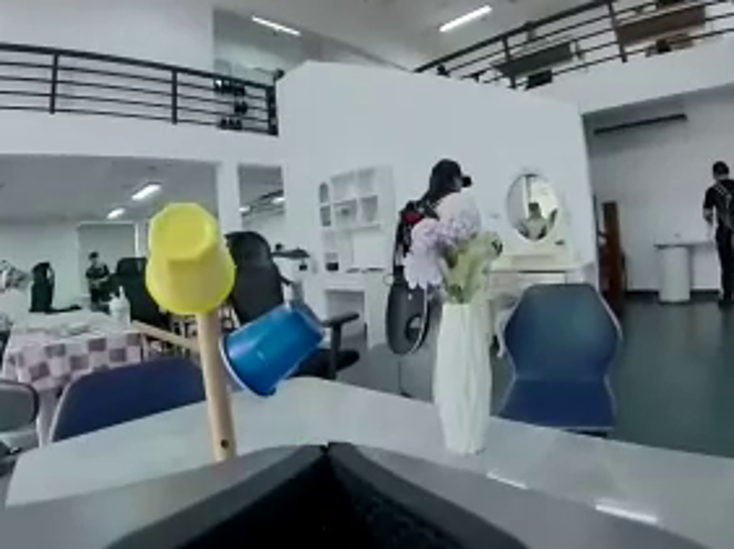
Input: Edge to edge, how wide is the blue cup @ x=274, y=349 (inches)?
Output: 3 in
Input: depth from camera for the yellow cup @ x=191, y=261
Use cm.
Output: 26 cm
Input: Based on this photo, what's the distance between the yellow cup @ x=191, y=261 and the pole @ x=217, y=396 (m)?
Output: 0.16 m
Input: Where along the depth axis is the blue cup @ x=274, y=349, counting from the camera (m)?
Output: 0.34 m
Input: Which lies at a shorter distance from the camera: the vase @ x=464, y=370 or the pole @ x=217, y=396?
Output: the pole
